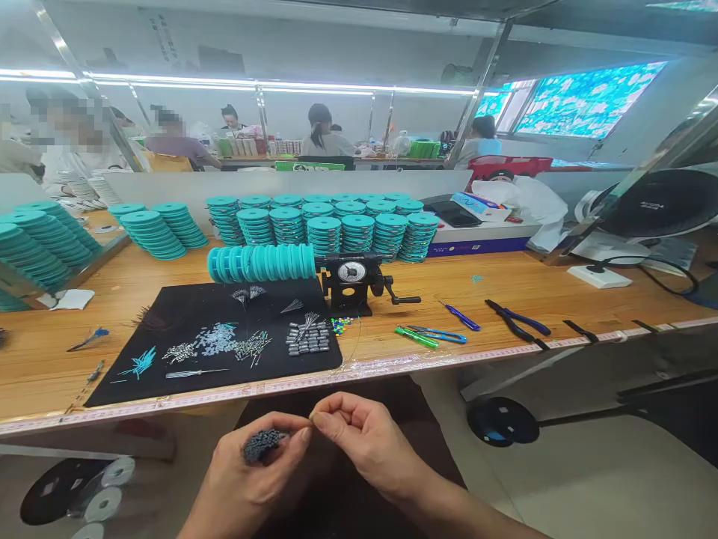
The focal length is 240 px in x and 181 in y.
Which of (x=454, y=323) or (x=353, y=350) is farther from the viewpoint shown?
(x=454, y=323)

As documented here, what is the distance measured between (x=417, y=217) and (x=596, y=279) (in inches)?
19.84

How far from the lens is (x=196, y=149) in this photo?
157.4 cm

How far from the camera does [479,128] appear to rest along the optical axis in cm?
228.9

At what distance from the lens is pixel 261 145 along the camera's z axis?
214.2 cm

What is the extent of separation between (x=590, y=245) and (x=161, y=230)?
1.217m

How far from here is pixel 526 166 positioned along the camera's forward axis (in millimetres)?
1139

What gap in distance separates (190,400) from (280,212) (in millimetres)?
521

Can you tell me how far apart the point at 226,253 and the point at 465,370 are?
1.282m

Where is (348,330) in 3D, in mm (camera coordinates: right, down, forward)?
(-22, 152, 448)

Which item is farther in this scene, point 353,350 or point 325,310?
point 325,310

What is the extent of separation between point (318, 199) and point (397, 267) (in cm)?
33.1

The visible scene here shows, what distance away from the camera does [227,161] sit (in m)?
1.968

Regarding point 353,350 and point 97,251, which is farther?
point 97,251

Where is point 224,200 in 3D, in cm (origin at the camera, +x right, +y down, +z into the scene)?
(-36.2, -24.7, 59.3)

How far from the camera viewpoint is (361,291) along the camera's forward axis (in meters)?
0.472

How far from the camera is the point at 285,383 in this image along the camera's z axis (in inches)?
13.77

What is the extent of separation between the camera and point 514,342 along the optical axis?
18.39 inches

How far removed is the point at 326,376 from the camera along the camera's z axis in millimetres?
367

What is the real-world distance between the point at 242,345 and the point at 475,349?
0.409 meters

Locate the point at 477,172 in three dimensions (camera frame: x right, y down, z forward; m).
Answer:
(0.555, -0.612, 1.159)
